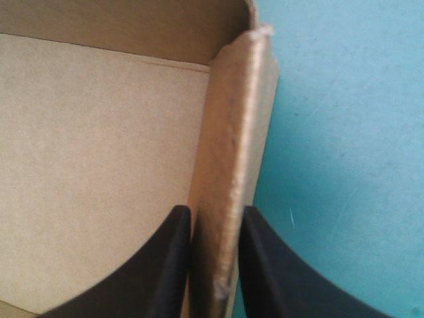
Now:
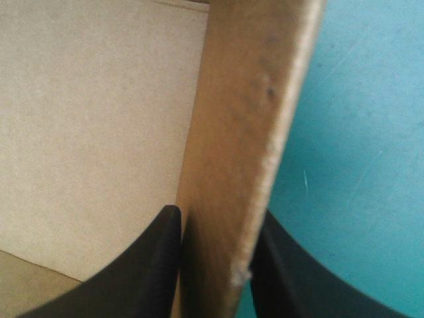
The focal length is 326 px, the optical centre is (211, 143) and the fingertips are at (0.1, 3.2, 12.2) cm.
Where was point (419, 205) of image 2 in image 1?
[394, 238]
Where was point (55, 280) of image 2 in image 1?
out of view
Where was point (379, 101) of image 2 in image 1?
[349, 145]
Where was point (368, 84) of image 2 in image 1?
[339, 130]
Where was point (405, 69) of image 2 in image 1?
[369, 116]
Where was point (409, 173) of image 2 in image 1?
[383, 208]
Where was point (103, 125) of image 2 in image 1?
[99, 171]
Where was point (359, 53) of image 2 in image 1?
[329, 104]
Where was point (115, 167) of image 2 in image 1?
[111, 210]
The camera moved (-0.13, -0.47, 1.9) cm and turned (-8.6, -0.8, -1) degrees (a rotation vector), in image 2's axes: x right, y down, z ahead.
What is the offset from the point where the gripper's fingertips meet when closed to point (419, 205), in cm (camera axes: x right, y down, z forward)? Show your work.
In image 1: (394, 238)
Lens distortion: small
Corrected for the turn = (394, 238) rotated by (8.6, 0.8, 1) degrees = (393, 190)
Shift in x = 393 - 419 = -26 px
Pixels from centre = 393 - 211 = 182 px
Depth = (focal length · move right - pixels from centre · move ahead) / shift = (326 · (-0.13) - 182 · 1.9) / (-26) = (-42.38 - 345.8) / (-26) = -388.18 / (-26) = 14.9 cm
Right of the camera = (x - centre x) · depth / focal length = (419 - 211) · 14.9 / 326 = 9.5 cm
Down from the camera = (y - centre y) · depth / focal length = (205 - 143) · 14.9 / 326 = 2.8 cm
Offset = (right, down, depth) - fingertips = (9.5, 2.8, 14.9) - (0.1, 3.2, 12.2) = (9.4, -0.4, 2.7) cm
Would the fingertips close on that exact spot? no
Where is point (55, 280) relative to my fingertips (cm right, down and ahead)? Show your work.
In image 1: out of view, so can't triangulate
Estimated depth ≈ 20.7 cm
Right of the camera ≈ -9.7 cm
Down from the camera ≈ 8.6 cm
Offset = (right, down, depth) - fingertips = (-9.7, 8.6, 20.7) - (0.1, 3.2, 12.2) = (-9.8, 5.4, 8.5) cm
Would the fingertips close on that exact spot? no
